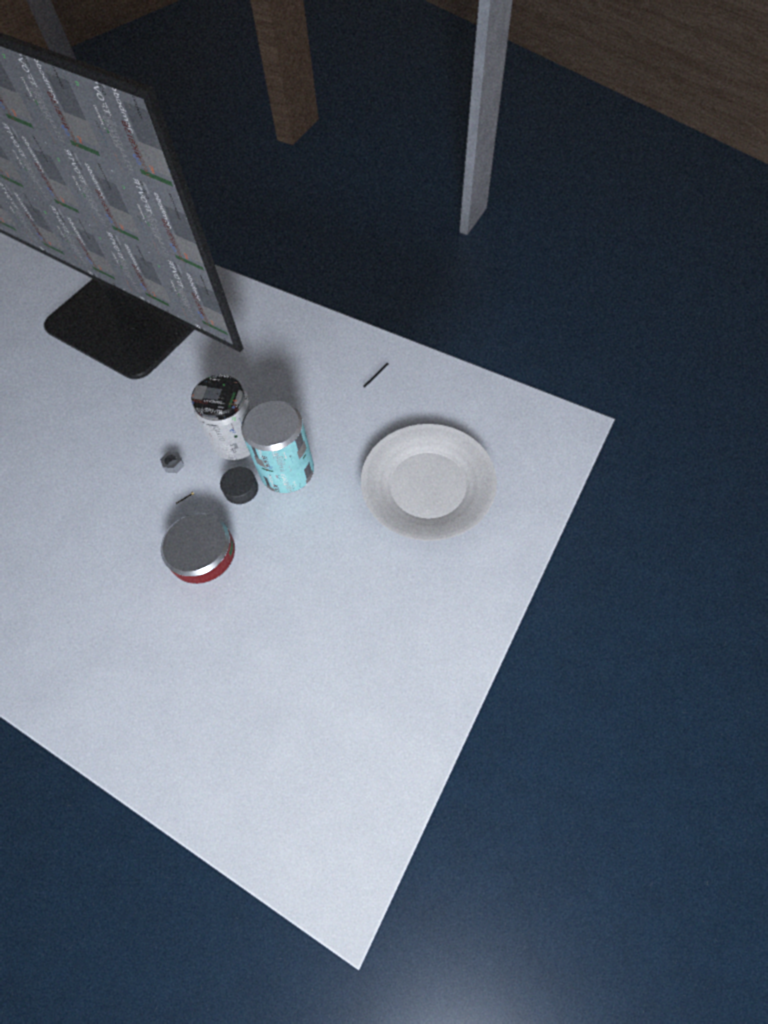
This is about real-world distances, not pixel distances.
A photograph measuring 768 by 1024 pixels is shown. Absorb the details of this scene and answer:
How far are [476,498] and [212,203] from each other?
237.6cm

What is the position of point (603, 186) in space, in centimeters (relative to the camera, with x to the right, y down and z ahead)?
(92.4, -137.0, 251.8)

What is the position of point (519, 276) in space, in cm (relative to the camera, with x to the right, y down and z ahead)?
(51.9, -90.1, 228.9)

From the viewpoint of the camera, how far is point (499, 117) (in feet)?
9.109

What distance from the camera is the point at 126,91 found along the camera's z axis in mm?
537

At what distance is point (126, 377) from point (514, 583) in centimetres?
64.1

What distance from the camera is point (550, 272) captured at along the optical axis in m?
2.292

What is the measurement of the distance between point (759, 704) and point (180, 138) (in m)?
3.205

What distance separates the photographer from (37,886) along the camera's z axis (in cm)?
140.9

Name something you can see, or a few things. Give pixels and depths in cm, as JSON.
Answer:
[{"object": "monitor", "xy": [105, 209], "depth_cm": 71.4}, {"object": "plate", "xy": [428, 482], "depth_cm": 79.2}]

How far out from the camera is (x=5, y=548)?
775 mm

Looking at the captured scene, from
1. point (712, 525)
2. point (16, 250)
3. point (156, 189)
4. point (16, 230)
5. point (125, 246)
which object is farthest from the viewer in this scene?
point (712, 525)

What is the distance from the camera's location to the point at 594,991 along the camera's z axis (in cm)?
128.0

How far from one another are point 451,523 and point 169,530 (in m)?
0.351

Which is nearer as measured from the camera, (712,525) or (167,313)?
(167,313)

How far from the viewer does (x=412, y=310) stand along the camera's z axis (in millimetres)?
2227

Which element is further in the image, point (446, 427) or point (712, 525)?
point (712, 525)

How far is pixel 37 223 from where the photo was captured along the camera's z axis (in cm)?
84.6
